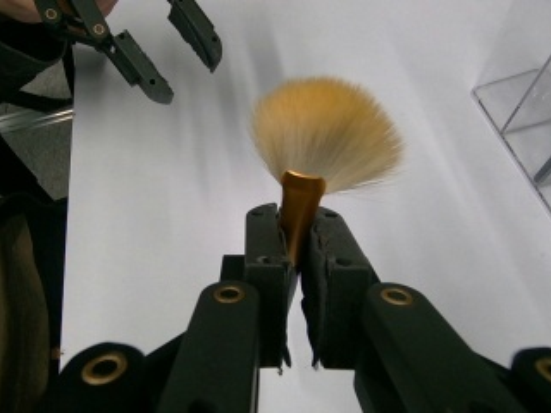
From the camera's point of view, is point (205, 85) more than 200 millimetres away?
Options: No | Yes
Yes
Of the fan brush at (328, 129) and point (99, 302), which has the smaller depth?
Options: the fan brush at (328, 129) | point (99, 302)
the fan brush at (328, 129)
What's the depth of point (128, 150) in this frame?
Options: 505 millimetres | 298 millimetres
298 millimetres
